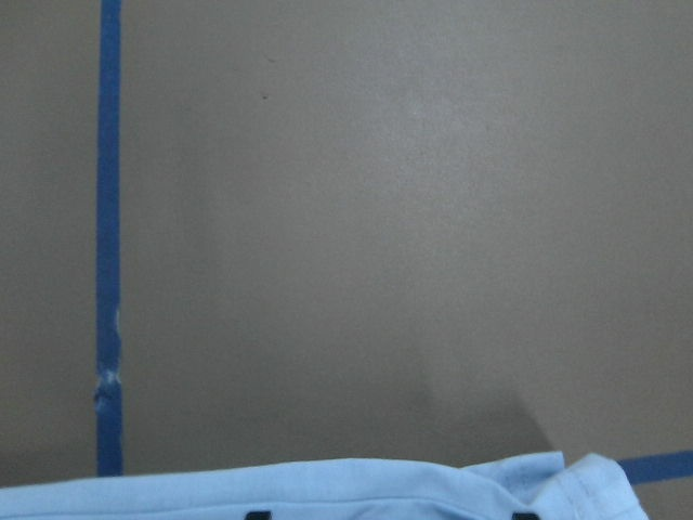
the spot at <400, 504> depth (from camera) ... 6 inches
the spot at <465, 340> depth value ... 8 inches
point-to-point distance the spot at <646, 134>–the spot at <186, 282> ... 9 inches
viewer distance to the spot at <238, 26> ... 10 inches
the spot at <325, 146> z distance from camera ... 9 inches
camera range to the spot at <186, 282> ... 9 inches
